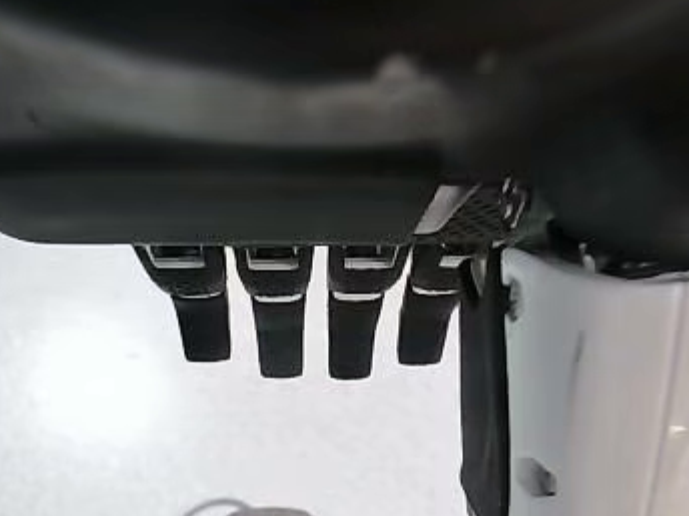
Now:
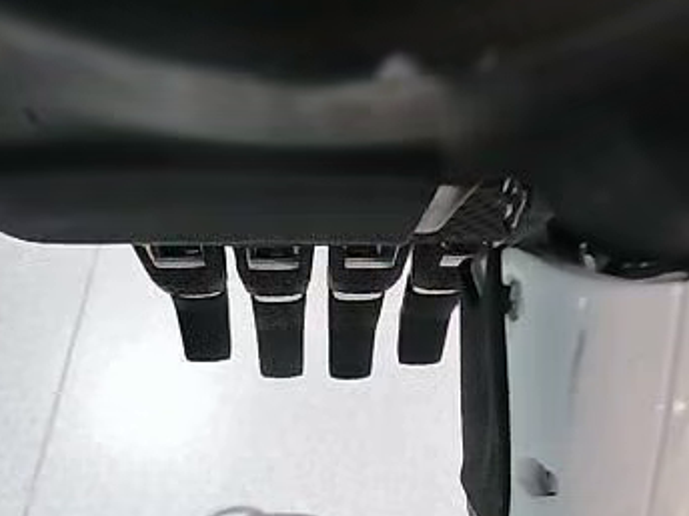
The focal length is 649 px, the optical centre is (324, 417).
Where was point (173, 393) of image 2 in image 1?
[65, 381]
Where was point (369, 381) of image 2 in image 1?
hidden
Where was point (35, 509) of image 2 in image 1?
out of view
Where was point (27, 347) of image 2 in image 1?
out of view
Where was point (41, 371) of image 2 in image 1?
out of view
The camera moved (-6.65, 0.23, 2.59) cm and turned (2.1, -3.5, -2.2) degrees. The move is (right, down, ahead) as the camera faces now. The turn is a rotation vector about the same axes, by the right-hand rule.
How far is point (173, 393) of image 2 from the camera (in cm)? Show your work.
Same point in image 1: (65, 381)
Lens distortion: small
Without the rotation = (65, 381) rotated by (-2.1, 3.5, 2.2) degrees = (111, 396)
Disparity in x = 111 − 173 = -62 px
Pixels from centre = 111 − 324 = -213 px
Depth = (focal length × move right − pixels from centre × move ahead) ÷ disparity = (649 × (-6.65) − (-213) × 2.59) ÷ (-62) = (-4315.85 − (-551.67)) ÷ (-62) = -3764.18 ÷ (-62) = 60.7 cm
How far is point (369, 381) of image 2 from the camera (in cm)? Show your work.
Same point in image 1: hidden, so can't triangulate
Depth by eye ≈ 64.5 cm
